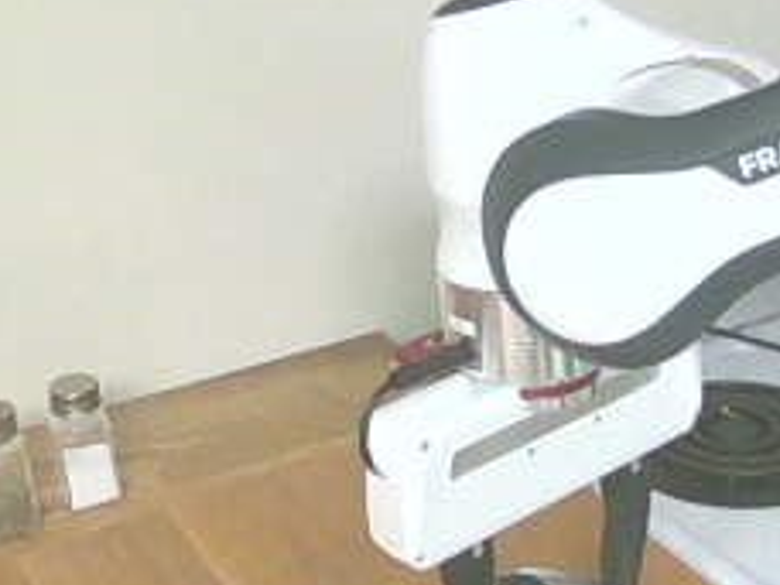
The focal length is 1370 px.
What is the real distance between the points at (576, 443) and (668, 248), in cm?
22.3
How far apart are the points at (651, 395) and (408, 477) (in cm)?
15.5
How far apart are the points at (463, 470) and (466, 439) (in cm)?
1.6
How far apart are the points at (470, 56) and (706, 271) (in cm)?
16.2
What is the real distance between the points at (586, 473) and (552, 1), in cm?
24.3
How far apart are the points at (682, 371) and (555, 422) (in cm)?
8.5
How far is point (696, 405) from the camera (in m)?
0.73
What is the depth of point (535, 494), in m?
0.67
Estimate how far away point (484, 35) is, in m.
0.58
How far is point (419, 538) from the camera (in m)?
0.63
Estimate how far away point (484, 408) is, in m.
0.64
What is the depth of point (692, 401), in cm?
73.0
